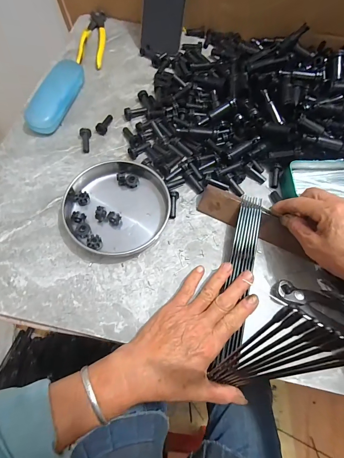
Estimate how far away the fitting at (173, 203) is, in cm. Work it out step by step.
Opposite edges: (174, 190), (173, 219)
True span parallel to the image plane ≈ 4.1 cm
Span in the image = √((174 − 173)² + (219 − 190)²) = 29 px
Focal length ≈ 260 px
Distance from the camera = focal length × true span / span in the image = 260 × 4.1 / 29 = 36.8 cm
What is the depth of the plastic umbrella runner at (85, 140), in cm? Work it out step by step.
Opposite edges: (85, 128), (85, 153)
True span parallel to the image plane ≈ 4.0 cm
Span in the image = 153 − 128 = 25 px
Distance from the camera = focal length × true span / span in the image = 260 × 4.0 / 25 = 41.6 cm
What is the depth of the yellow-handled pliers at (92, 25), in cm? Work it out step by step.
Opposite edges: (106, 16), (95, 67)
True span parallel to the image plane ≈ 10.2 cm
Span in the image = √((106 − 95)² + (67 − 16)²) = 52 px
Distance from the camera = focal length × true span / span in the image = 260 × 10.2 / 52 = 51.0 cm
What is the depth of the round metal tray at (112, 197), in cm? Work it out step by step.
Opposite edges: (61, 208), (170, 208)
True span parallel to the image plane ≈ 15.3 cm
Span in the image = 170 − 61 = 109 px
Distance from the camera = focal length × true span / span in the image = 260 × 15.3 / 109 = 36.5 cm
